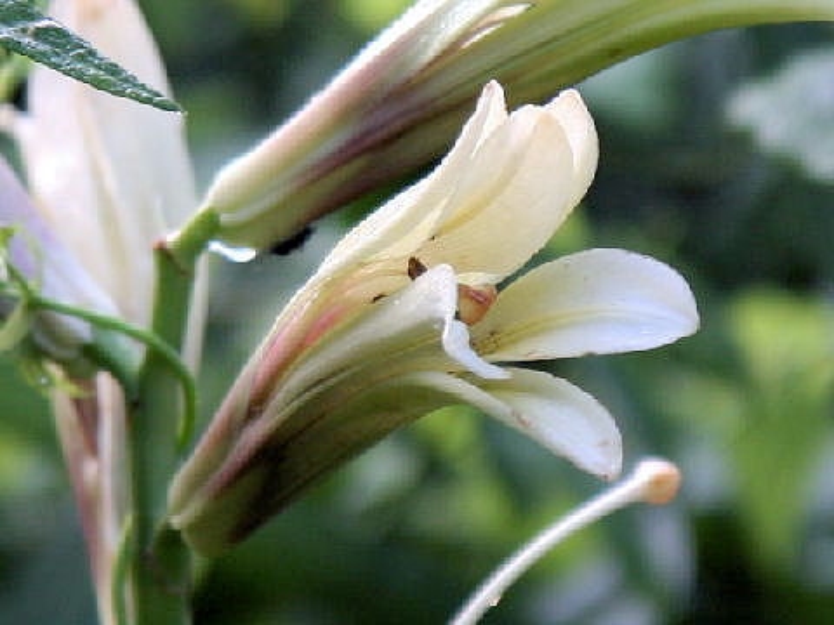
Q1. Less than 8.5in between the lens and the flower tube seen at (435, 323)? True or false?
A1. false

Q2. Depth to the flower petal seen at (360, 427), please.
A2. Roughly 22.2in from the viewpoint.

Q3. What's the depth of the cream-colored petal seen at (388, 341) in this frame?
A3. About 21.2in.

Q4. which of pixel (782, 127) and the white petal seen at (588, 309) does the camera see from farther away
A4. Pixel (782, 127) is the farther one.

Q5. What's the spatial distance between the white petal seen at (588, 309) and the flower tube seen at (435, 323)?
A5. Close to 1.4in.

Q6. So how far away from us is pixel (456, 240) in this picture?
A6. Somewhere near 21.5in.

